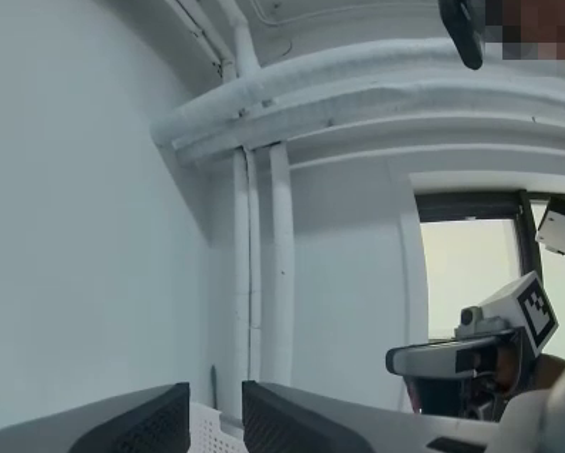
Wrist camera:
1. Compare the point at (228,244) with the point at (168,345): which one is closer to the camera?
the point at (168,345)
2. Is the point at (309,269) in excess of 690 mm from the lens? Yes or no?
yes
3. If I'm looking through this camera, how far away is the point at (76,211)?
473 mm
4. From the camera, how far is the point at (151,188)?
845 mm
